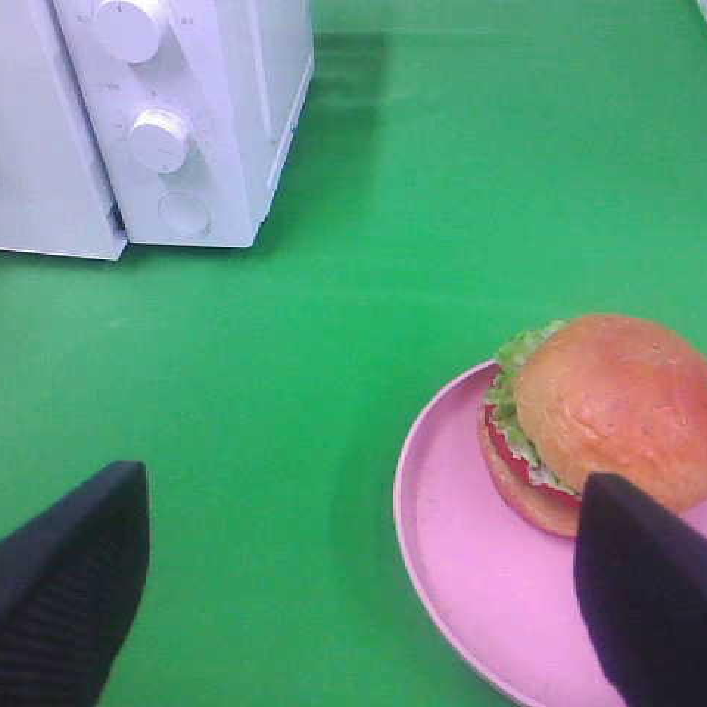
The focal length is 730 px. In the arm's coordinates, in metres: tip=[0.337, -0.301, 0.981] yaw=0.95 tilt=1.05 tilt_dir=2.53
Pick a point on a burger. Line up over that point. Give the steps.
Burger: pixel (610, 417)
Going straight down, the gripper lands: below the picture
Offset right in the picture ~ 0.108 m
Offset up in the picture ~ 0.124 m
Picture right, in the arm's axes = (cos(yaw), sin(yaw)) = (cos(0.95), sin(0.95)) = (0.582, 0.813)
Picture up, in the arm's axes = (-sin(yaw), cos(yaw)) = (-0.813, 0.582)
Move = offset right * picture right + offset up * picture up = 0.108 * (0.582, 0.813) + 0.124 * (-0.813, 0.582) = (-0.038, 0.160) m
New position = tip + move = (0.337, -0.301) + (-0.038, 0.160) = (0.299, -0.141) m
Length of the move = sqrt((-0.038)**2 + 0.160**2) = 0.164 m
Lined up before moving (within 0.02 m)? 0.164 >= 0.02, so no
